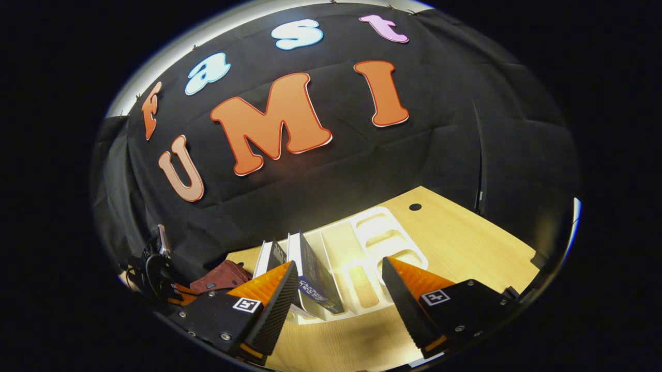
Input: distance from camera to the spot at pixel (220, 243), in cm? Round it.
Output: ~68 cm
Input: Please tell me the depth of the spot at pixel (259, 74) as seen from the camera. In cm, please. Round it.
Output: ~36 cm
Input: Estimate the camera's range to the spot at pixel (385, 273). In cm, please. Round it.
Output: ~13 cm
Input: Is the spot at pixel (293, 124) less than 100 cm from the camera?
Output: yep
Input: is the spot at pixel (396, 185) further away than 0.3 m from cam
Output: yep
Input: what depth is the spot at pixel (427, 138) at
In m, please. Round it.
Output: ~0.57 m
